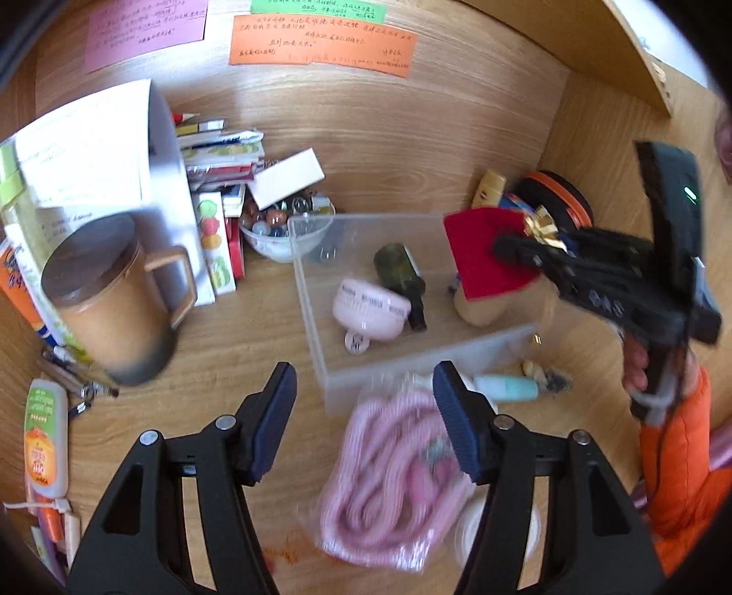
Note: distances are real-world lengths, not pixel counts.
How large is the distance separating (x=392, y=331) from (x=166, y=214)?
20.1 cm

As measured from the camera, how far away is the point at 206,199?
7.59 inches

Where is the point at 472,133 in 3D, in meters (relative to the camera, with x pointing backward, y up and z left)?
(-0.358, 0.250, -0.162)

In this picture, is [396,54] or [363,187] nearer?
[396,54]

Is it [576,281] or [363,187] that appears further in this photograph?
[363,187]

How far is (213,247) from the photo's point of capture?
8.76 inches

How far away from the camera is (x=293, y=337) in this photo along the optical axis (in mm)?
243

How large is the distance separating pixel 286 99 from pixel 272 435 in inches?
12.48

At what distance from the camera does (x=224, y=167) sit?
0.181 metres

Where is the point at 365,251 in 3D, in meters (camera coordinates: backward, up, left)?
(-0.301, 0.049, 0.002)

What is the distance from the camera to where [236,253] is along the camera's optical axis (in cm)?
24.2

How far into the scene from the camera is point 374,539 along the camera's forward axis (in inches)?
4.74

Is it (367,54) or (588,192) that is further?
(588,192)

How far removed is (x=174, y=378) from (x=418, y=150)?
1.298 ft

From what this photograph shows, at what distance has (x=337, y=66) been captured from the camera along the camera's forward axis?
0.772 feet

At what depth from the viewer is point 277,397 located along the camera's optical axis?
87 millimetres

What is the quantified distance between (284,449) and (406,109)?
1.275 ft

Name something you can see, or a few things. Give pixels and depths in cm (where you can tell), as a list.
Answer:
- pink round case (370, 311): 20.5 cm
- pouch (484, 252): 19.8 cm
- dark green bottle (403, 279): 25.8 cm
- clear plastic box (320, 301)
- bagged pink rope (393, 480)
- brown lidded mug (109, 298)
